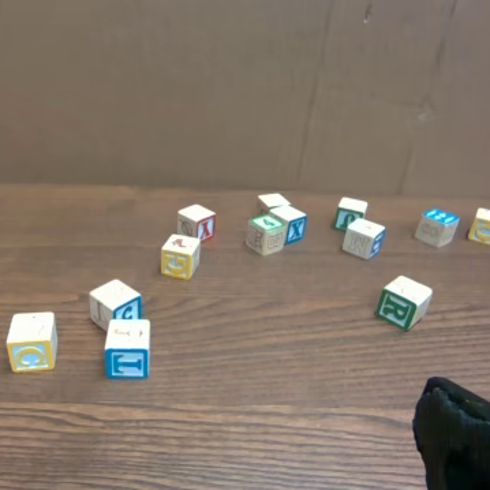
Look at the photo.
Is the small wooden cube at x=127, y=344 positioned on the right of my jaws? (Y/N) N
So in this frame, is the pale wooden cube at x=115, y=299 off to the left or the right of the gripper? Left
